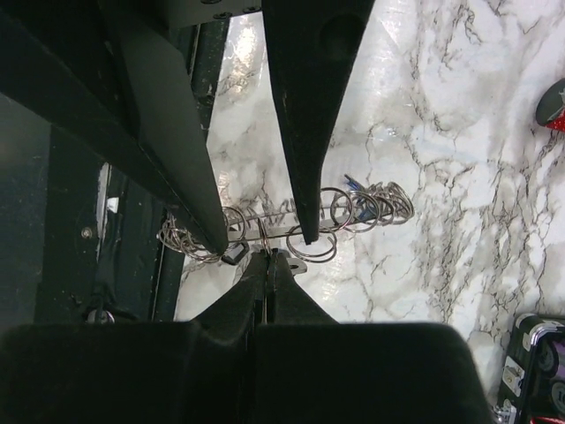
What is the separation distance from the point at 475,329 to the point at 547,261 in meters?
0.094

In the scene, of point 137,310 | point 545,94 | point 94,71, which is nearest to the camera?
point 94,71

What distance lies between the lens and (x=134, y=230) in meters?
0.355

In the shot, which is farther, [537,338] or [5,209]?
[5,209]

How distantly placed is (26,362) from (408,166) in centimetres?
32.5

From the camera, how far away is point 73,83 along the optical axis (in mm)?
64

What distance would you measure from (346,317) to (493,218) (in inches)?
6.76

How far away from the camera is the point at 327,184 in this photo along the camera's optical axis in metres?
0.331

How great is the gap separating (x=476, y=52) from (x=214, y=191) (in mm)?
286

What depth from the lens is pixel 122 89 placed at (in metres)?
0.074

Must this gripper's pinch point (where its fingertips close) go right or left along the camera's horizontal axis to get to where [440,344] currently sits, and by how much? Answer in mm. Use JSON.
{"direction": "right", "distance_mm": 21}

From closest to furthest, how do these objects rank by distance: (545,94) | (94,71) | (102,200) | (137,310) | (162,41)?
1. (94,71)
2. (162,41)
3. (545,94)
4. (102,200)
5. (137,310)

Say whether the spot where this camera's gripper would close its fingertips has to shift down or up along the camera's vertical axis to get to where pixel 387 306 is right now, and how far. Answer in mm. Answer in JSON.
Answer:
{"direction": "down", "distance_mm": 75}

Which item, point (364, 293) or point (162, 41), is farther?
point (364, 293)

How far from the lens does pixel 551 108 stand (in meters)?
0.279

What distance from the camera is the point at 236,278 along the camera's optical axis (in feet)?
1.167

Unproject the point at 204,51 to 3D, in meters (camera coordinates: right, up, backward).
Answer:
(-0.073, 0.148, -0.314)

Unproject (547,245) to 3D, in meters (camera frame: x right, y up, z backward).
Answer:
(0.250, -0.030, -0.326)

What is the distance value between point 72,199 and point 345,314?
303mm

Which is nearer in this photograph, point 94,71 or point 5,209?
point 94,71

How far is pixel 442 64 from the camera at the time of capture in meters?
0.301

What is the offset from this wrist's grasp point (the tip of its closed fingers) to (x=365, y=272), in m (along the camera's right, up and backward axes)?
(0.086, -0.039, -0.196)

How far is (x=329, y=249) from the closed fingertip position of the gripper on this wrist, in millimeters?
199

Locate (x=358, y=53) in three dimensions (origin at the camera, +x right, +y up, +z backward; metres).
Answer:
(0.065, 0.141, -0.304)

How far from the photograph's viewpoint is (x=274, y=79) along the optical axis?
6.9 centimetres

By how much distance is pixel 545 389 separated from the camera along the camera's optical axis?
1.092 ft

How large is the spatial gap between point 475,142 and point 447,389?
0.333 metres
